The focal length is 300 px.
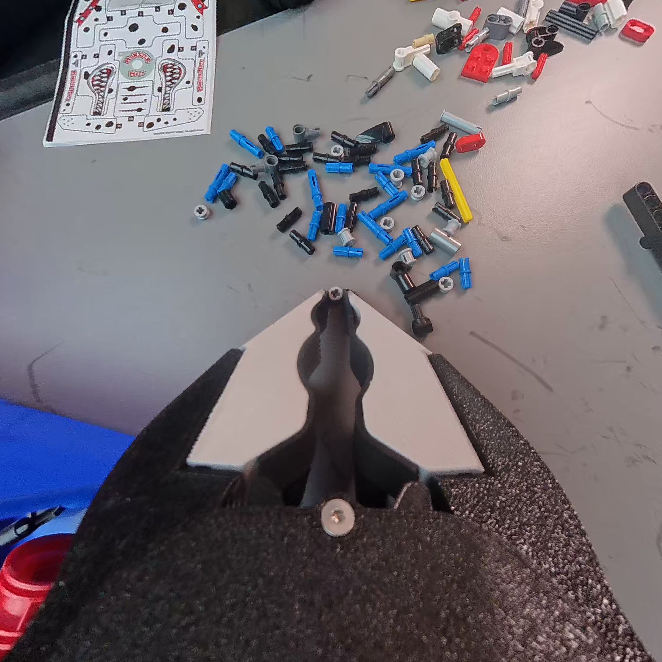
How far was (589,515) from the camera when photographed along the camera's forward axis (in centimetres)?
12.6

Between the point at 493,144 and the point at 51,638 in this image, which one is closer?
the point at 51,638

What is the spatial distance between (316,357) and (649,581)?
16.2 cm

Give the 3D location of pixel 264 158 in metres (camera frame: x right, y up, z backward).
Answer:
(-0.038, 0.096, -0.164)

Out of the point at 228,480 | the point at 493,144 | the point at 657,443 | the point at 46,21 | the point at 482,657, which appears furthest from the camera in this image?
the point at 46,21

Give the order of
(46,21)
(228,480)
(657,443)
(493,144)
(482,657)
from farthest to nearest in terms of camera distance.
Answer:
(46,21), (493,144), (657,443), (228,480), (482,657)

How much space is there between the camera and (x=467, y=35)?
0.176 m

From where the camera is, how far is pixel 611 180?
0.509 ft

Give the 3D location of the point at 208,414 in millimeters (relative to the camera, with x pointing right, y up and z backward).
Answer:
(-31, -21, -76)

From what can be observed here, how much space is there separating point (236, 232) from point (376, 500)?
15.4 centimetres

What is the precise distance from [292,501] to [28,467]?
94 mm

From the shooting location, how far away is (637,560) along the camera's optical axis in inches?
4.79

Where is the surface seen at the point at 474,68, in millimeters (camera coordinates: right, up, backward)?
(84, 155, -171)

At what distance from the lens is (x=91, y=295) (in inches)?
6.51

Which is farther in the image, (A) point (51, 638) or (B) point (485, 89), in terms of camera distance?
(B) point (485, 89)

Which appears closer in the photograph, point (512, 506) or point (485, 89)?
point (512, 506)

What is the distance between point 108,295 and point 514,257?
0.717ft

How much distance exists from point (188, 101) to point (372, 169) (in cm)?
12.9

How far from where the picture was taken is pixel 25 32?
20.8 cm

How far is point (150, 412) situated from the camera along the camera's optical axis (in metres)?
0.150

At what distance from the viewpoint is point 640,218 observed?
0.143 metres

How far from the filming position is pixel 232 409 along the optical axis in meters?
0.077

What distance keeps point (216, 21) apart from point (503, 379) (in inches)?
11.36
